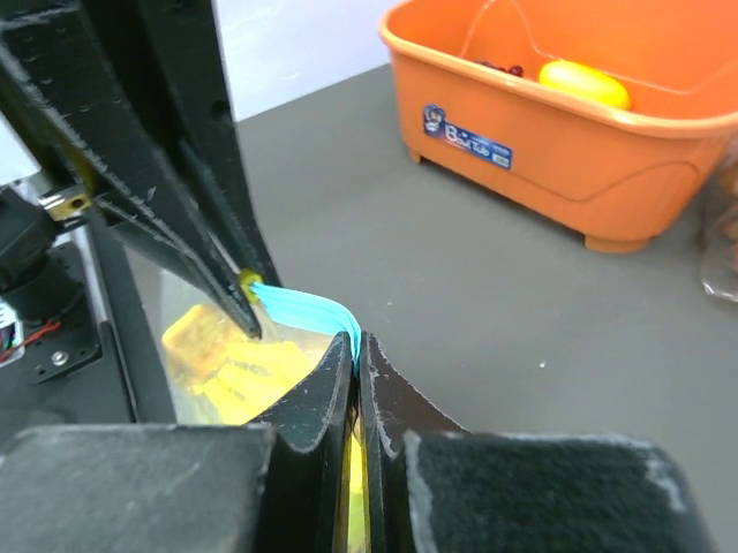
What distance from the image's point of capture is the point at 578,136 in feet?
1.280

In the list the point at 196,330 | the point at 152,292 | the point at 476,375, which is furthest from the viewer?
the point at 152,292

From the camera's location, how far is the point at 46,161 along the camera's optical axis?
0.165 metres

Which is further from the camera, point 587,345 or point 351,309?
point 351,309

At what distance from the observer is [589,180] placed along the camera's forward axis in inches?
16.32

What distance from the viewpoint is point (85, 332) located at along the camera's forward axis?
46.6 centimetres

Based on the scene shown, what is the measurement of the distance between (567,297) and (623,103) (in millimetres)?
297

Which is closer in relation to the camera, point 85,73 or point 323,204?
point 85,73

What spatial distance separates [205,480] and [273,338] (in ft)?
0.498

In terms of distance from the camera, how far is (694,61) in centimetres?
51.5

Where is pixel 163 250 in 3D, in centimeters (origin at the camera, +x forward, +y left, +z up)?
(18.3, 8.4, 1.2)

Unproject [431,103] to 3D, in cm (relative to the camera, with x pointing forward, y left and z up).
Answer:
(49.6, -6.9, 19.5)

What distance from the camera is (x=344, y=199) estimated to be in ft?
1.885

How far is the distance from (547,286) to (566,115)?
6.47 inches

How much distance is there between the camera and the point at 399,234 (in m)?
0.525

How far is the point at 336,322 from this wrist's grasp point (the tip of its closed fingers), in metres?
0.010

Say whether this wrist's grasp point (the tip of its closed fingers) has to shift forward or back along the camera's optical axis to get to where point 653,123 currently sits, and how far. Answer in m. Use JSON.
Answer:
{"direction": "forward", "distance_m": 0.189}

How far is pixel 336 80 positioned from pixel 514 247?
51.8 centimetres

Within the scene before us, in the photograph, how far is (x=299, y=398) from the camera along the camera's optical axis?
0.091 metres

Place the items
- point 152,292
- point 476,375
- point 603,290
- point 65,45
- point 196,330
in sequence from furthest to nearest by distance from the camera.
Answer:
point 152,292 → point 603,290 → point 476,375 → point 196,330 → point 65,45

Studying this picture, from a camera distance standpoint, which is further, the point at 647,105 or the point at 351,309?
the point at 647,105

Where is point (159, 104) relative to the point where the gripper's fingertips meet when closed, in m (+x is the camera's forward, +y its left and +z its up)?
(0.001, 0.066, 0.079)

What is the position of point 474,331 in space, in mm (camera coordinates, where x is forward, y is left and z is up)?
(433, -101, -49)

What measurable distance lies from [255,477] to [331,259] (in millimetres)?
482

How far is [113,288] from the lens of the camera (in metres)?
0.523

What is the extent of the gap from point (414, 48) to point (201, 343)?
1.271 feet

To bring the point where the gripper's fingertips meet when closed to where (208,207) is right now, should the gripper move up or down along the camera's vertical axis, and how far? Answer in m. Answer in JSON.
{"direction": "up", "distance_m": 0.047}
